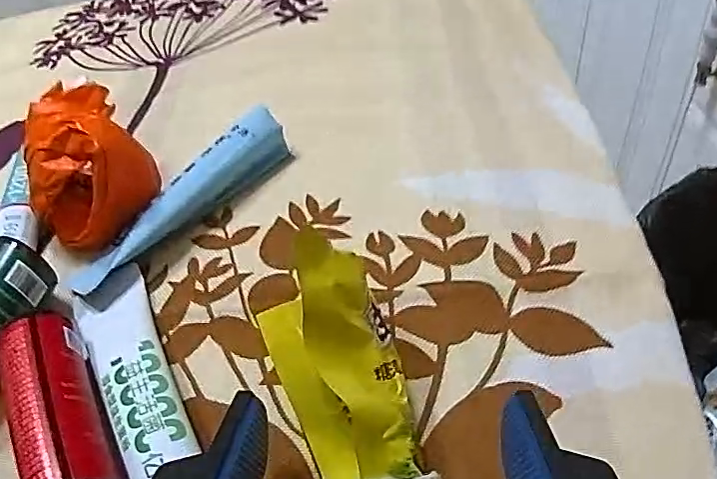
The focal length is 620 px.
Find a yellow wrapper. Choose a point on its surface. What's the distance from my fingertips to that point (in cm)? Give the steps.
Where the fingertips would meet: at (391, 424), depth ≈ 12.9 cm
Yellow wrapper: at (372, 420), depth ≈ 12.0 cm
Ahead = object depth − fingertip depth = 12.0 − 12.9 = -0.9 cm
Right of the fingertips ≈ -0.4 cm
Down from the fingertips ≈ -0.3 cm
Straight-line distance = √(ahead² + right² + down²) = √((-0.9)² + (-0.4)² + (-0.3)²) = 1.0 cm
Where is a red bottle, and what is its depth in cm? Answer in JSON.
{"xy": [53, 409], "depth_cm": 12.0}
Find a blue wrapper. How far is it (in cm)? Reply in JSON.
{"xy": [205, 184], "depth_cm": 18.3}
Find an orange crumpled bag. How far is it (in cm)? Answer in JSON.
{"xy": [88, 173], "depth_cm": 16.3}
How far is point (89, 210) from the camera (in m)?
0.17
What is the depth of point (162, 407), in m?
0.13
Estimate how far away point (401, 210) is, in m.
0.19
